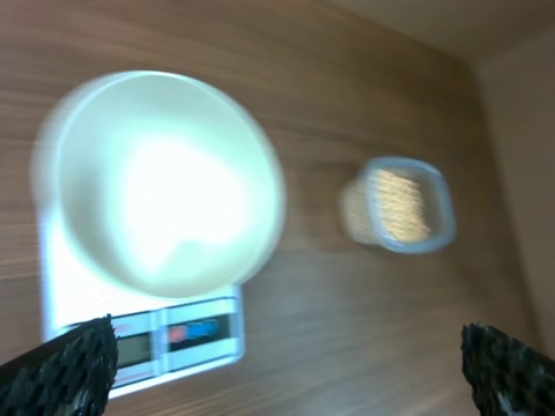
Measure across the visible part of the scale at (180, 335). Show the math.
True size ~ 16.5 cm
Edge pixels: (42, 288), (226, 365)
Apparent size = sqrt((226 - 42)**2 + (365 - 288)**2) = 199 px
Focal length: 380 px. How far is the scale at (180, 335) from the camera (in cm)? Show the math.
Distance = focal length * true size / apparent size = 380 * 16.5 / 199 = 31.5 cm
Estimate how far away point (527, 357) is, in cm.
7.5
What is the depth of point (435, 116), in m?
0.709
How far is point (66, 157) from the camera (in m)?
0.241
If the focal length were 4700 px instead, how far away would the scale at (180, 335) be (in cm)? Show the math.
Distance = focal length * true size / apparent size = 4700 * 16.5 / 199 = 389.7 cm
